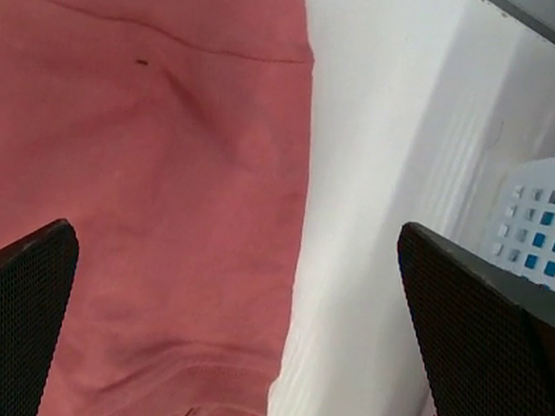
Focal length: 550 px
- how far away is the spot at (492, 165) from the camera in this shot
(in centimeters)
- 30.6 centimeters.
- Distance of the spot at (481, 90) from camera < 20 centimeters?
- No.
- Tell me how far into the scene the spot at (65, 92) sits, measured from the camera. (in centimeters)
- 20.9 centimeters.
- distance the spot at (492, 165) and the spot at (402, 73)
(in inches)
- 3.0 inches.
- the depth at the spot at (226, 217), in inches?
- 9.8 inches.
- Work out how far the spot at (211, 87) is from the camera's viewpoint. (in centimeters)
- 23.2 centimeters.
